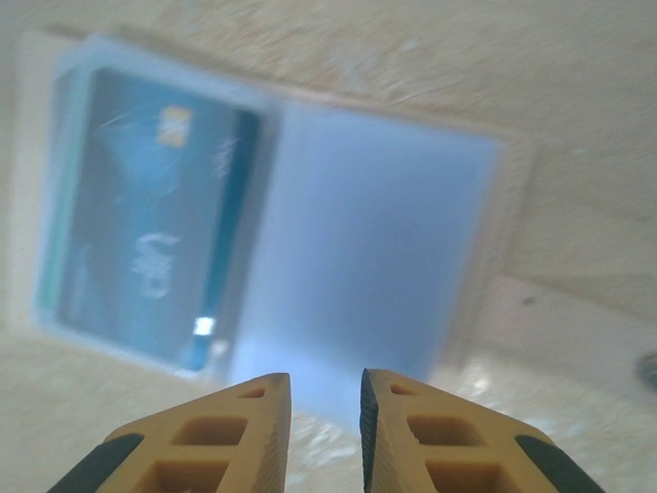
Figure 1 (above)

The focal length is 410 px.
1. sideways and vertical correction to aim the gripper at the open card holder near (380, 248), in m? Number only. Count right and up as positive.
(+0.016, +0.015)
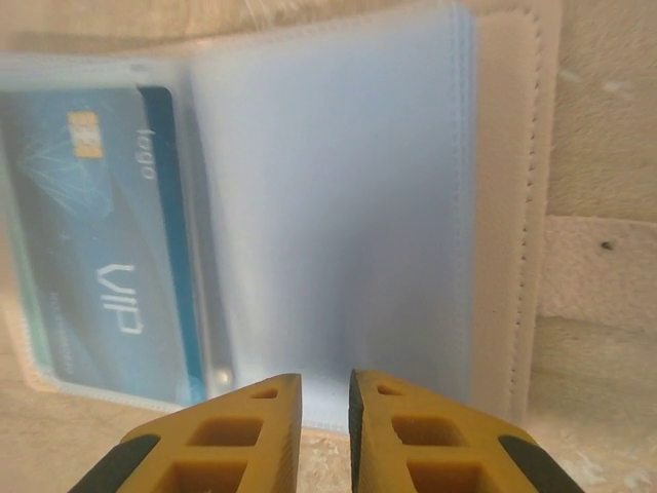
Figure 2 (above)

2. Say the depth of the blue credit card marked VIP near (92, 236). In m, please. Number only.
0.107
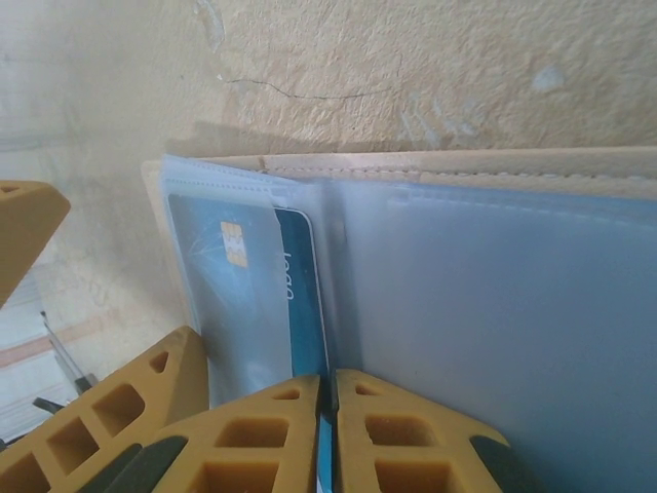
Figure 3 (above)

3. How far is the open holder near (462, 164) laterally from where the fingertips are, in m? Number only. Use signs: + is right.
+0.021
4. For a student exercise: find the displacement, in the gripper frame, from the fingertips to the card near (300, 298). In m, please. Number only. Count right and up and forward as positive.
(-0.006, +0.023, +0.004)
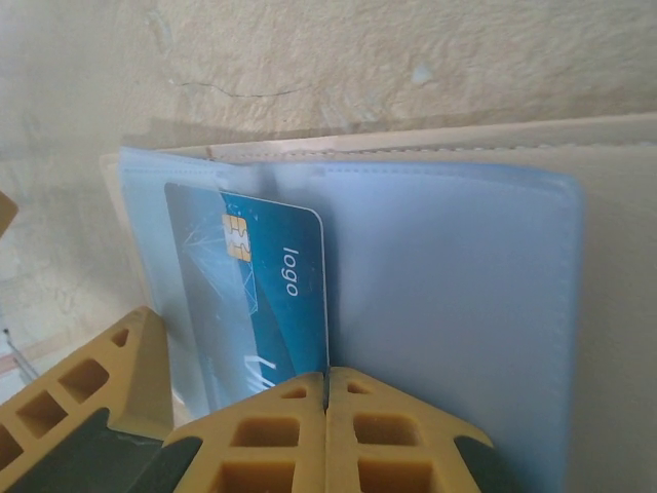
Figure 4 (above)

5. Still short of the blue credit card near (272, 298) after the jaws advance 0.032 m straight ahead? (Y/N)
N.
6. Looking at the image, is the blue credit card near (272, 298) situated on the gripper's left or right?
left
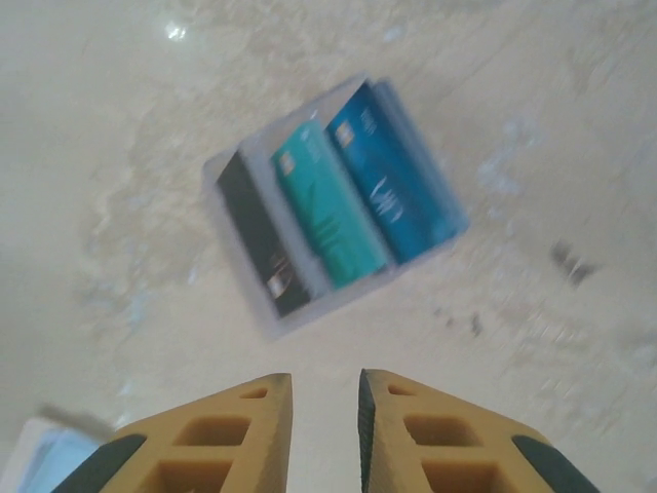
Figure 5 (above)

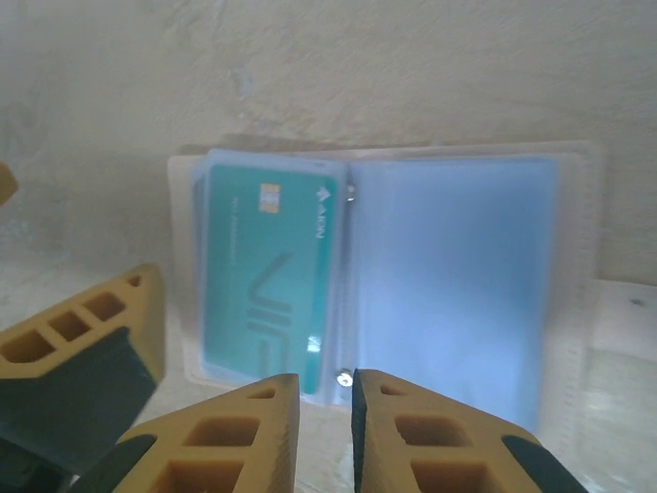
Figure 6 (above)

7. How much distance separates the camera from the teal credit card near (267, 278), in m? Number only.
0.160
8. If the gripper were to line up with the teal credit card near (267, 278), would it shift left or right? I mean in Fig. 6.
left
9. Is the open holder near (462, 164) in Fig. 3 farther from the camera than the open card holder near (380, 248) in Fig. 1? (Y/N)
N.
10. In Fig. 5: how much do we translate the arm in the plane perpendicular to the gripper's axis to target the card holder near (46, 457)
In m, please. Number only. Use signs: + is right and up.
(-0.167, -0.147)
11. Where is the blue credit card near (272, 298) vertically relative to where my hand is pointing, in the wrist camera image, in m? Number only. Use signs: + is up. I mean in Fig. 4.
+0.016
